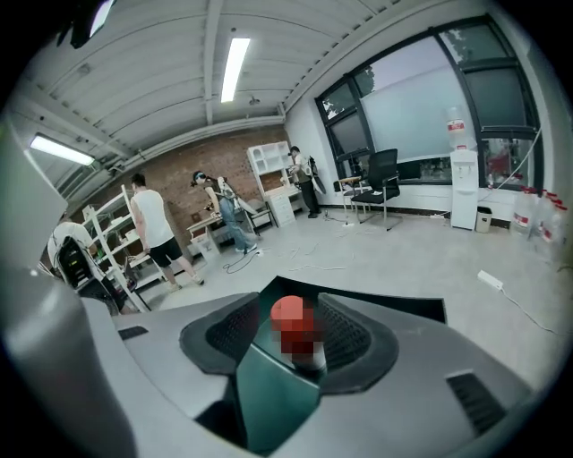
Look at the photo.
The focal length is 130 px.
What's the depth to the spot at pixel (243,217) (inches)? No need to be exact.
About 117 inches.

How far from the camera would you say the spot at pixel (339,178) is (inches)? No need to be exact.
About 118 inches.

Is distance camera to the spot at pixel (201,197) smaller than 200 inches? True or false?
True.

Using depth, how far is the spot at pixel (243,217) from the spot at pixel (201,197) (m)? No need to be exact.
About 1.15 meters.

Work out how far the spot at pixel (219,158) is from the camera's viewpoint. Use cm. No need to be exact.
About 285 centimeters.

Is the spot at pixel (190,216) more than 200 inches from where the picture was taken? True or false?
False.

